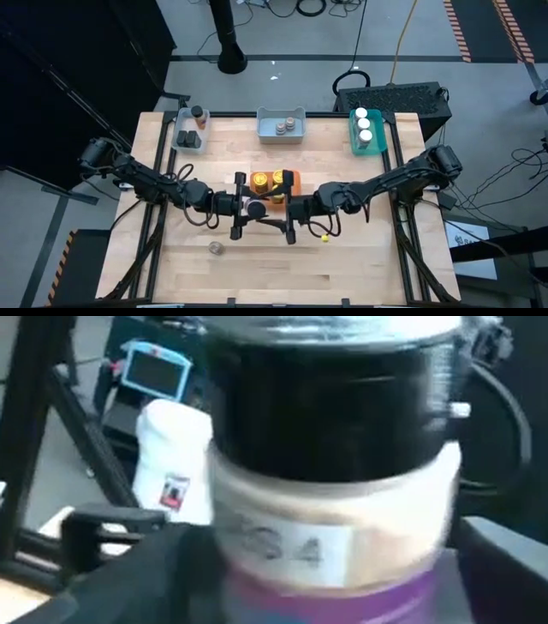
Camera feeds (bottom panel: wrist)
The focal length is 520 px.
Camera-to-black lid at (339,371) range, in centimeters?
7.4
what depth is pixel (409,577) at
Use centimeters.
9.1
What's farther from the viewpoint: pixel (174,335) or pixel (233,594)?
pixel (174,335)
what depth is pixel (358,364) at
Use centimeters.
7.4
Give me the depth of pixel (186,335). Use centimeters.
281.9
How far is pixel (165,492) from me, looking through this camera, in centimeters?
217.7
